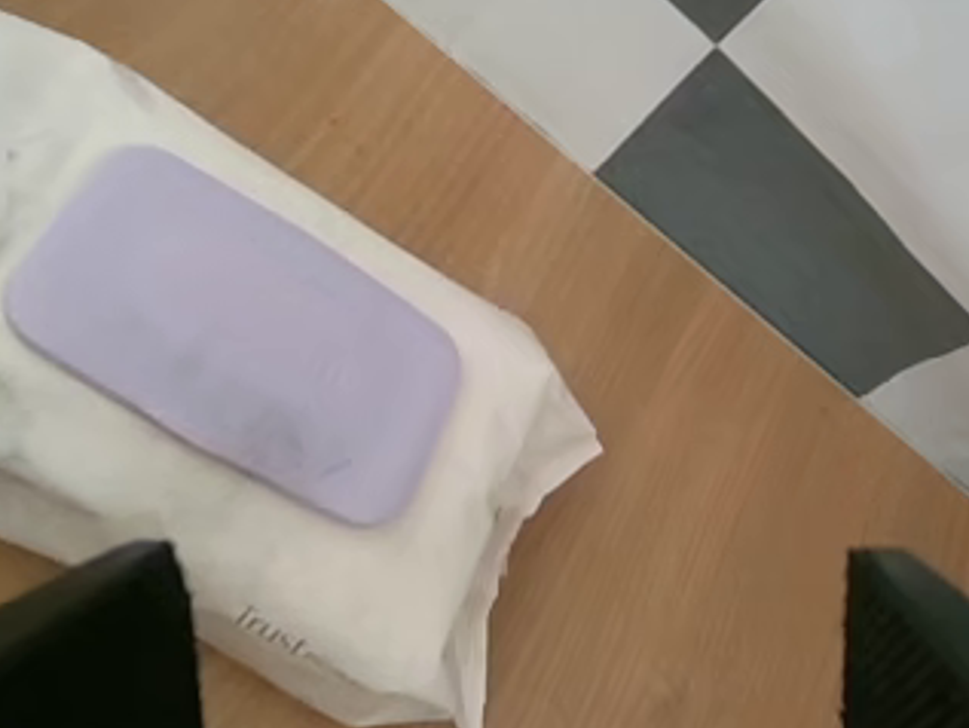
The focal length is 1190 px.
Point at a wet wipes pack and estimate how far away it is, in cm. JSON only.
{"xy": [44, 304], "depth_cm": 27.6}
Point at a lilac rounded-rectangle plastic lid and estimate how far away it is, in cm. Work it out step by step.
Location: (166, 289)
Edge pixels: (52, 220), (432, 449)
Apparent size = sqrt((432 - 52)^2 + (449 - 220)^2) = 444 px
Real size: about 11.1 cm
Distance from the camera = focal length * real size / apparent size = 1190 * 11.1 / 444 = 29.8 cm
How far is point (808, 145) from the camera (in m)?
0.46
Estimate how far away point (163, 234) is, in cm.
30.1
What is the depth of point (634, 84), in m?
0.47
